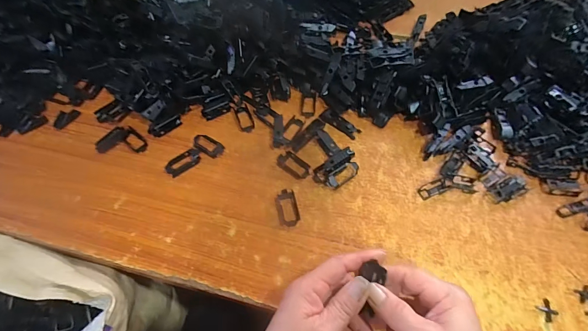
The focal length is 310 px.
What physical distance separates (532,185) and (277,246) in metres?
0.341

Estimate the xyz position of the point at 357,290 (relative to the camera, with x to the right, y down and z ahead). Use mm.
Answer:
(54, 107, 269)

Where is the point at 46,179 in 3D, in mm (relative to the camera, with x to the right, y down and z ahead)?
(-342, 19, 434)

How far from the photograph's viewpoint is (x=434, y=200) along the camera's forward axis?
0.405m

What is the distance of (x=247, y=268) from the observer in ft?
1.197

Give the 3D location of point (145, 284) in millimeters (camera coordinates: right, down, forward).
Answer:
(-220, 177, 465)

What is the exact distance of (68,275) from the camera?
1.173 ft

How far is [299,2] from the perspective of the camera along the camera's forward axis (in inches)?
23.20

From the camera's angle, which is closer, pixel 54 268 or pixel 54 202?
pixel 54 268

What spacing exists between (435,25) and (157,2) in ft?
1.625

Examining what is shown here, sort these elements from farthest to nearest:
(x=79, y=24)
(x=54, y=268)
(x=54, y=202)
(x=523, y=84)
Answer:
1. (x=79, y=24)
2. (x=523, y=84)
3. (x=54, y=202)
4. (x=54, y=268)

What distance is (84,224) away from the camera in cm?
39.4

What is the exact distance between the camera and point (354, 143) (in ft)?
1.506

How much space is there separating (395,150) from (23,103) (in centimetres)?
58.4

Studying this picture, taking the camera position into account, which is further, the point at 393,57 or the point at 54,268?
the point at 393,57

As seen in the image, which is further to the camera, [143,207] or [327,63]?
[327,63]

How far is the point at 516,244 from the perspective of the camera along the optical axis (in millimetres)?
372

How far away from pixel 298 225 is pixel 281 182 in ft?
0.216

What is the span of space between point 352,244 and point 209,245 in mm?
171

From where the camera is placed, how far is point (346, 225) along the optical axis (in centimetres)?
39.0

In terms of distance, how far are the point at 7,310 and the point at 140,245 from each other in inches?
8.89

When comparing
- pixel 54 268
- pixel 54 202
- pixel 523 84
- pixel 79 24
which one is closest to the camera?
pixel 54 268

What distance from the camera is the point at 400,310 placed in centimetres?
25.8
